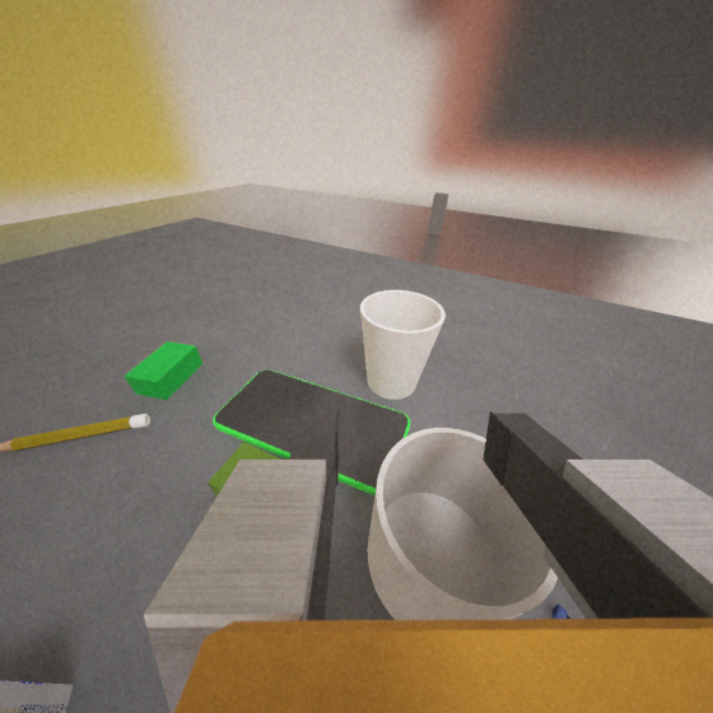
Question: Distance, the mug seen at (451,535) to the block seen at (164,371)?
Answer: 274 mm

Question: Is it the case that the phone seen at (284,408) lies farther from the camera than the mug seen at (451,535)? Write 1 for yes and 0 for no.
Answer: 1

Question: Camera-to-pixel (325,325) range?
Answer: 375 mm

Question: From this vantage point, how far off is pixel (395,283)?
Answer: 483 mm

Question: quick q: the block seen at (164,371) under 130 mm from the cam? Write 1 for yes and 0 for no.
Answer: 0

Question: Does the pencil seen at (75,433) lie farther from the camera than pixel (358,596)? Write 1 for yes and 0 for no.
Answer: 1

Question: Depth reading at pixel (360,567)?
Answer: 170 mm

